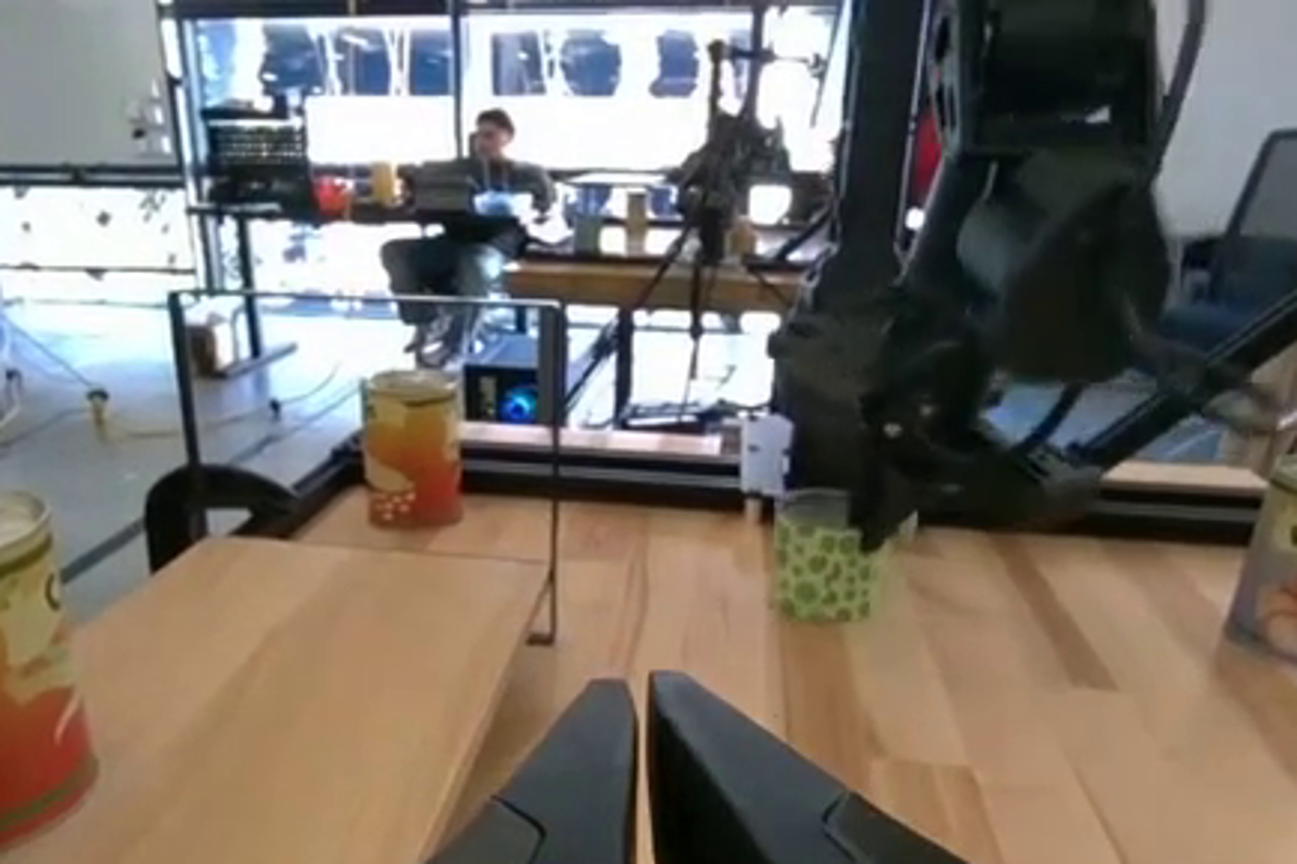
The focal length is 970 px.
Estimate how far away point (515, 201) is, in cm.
339.8
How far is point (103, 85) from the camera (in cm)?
368.8
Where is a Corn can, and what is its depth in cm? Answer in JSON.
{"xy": [410, 399], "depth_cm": 63.0}
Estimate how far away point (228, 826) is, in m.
0.315
